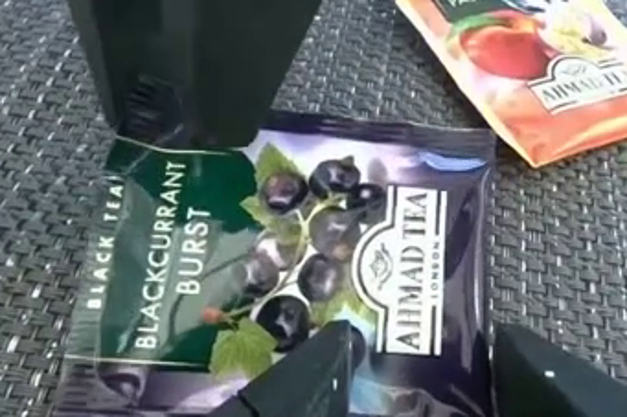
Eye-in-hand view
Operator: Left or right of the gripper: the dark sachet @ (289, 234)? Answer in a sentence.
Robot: Relative to my fingers, the dark sachet @ (289, 234) is on my left.
